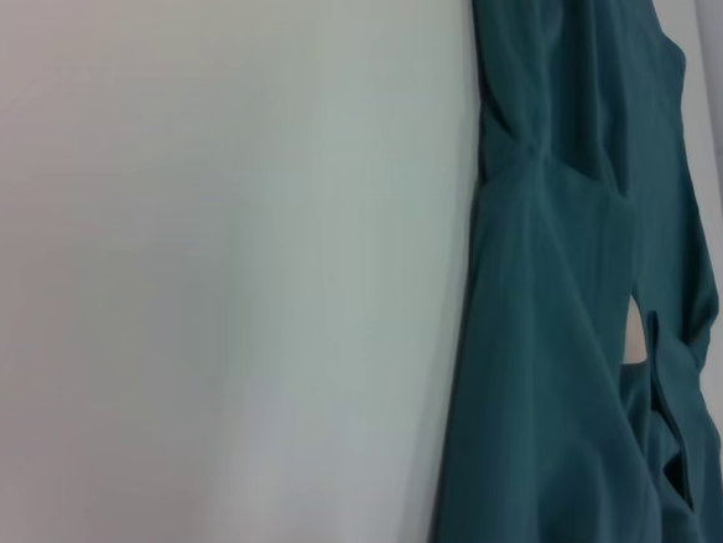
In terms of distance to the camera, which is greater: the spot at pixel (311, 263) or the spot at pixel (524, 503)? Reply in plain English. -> I think the spot at pixel (524, 503).
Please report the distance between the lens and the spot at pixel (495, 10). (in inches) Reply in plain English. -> It's roughly 12.5 inches from the lens.
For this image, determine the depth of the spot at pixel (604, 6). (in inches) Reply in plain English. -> Estimated at 20.7 inches.
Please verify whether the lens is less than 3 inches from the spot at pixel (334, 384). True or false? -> false
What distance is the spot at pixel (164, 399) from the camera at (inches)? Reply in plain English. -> 5.4 inches or so.
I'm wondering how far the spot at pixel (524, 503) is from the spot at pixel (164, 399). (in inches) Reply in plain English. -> It comes to 5.6 inches.
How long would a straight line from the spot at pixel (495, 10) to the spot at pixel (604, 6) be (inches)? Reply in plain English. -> Looks like 9.8 inches.
